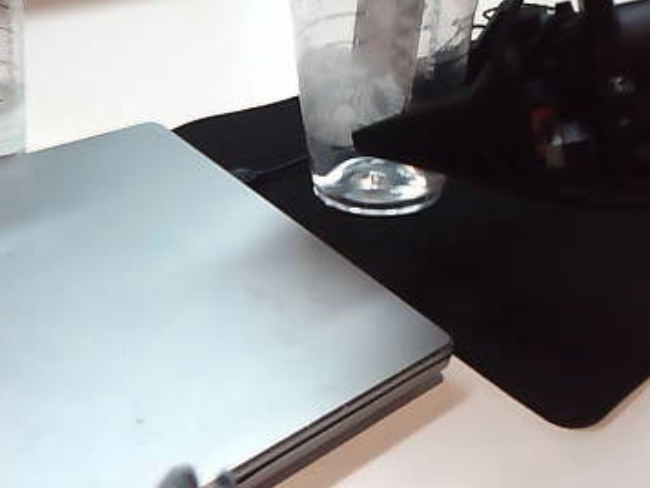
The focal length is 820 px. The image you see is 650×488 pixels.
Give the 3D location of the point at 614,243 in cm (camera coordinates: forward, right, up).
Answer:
(42.9, 14.6, 0.1)

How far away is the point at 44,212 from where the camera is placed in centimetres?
37.9

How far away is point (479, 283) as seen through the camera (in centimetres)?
39.1

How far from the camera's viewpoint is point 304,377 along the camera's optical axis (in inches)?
12.07

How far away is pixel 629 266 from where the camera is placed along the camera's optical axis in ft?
1.356

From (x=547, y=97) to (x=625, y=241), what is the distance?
5.18 inches

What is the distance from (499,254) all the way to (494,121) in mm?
95

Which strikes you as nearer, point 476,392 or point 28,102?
point 476,392

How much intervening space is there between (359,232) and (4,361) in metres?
0.184

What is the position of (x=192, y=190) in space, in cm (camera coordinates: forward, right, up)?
(40.6, -6.6, 2.7)

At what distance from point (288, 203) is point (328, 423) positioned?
16.1cm

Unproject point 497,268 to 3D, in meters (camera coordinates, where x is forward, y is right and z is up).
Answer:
(0.402, 0.082, -0.011)

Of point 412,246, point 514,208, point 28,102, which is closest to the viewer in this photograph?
point 412,246

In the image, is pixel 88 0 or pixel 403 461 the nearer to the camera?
pixel 403 461

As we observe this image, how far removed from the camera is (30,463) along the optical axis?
0.264 m

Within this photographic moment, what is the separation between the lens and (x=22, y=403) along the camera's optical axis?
0.283 metres

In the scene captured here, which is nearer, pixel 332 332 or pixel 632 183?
pixel 332 332

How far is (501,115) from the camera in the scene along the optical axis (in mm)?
334

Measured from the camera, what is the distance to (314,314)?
13.23 inches

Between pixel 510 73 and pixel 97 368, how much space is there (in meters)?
0.194

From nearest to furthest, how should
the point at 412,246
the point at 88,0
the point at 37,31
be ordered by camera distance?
the point at 412,246 → the point at 37,31 → the point at 88,0

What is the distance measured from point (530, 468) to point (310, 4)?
7.78 inches

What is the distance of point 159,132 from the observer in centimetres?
45.4
